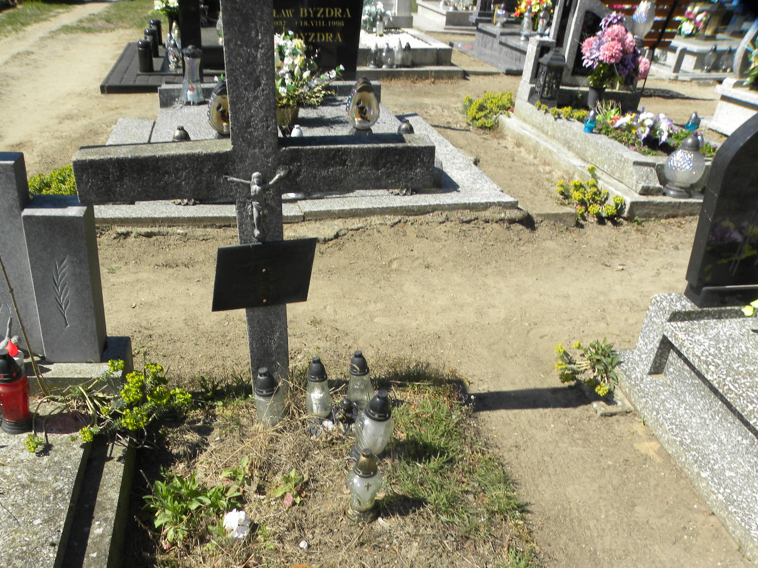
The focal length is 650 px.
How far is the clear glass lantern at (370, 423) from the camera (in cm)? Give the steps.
Edge pixels: (383, 389), (374, 454)
Actual size: about 21.7 cm
Apparent size = sqrt((383 - 374)^2 + (454 - 389)^2) = 66 px
Distance = focal length * actual size / apparent size = 650 * 21.7 / 66 = 213.7 cm
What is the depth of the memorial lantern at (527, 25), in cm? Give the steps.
Edge pixels: (528, 6), (525, 40)
Actual size: about 39.2 cm
Apparent size = sqrt((528 - 525)^2 + (40 - 6)^2) = 34 px
Distance = focal length * actual size / apparent size = 650 * 39.2 / 34 = 749.4 cm
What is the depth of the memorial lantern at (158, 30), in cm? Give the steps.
Edge pixels: (156, 18), (158, 44)
Actual size: about 33.1 cm
Apparent size = sqrt((158 - 156)^2 + (44 - 18)^2) = 26 px
Distance = focal length * actual size / apparent size = 650 * 33.1 / 26 = 827.5 cm
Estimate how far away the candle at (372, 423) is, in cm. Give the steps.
Edge pixels: (383, 389), (374, 455)
Actual size: about 21.8 cm
Apparent size = sqrt((383 - 374)^2 + (455 - 389)^2) = 67 px
Distance = focal length * actual size / apparent size = 650 * 21.8 / 67 = 211.5 cm
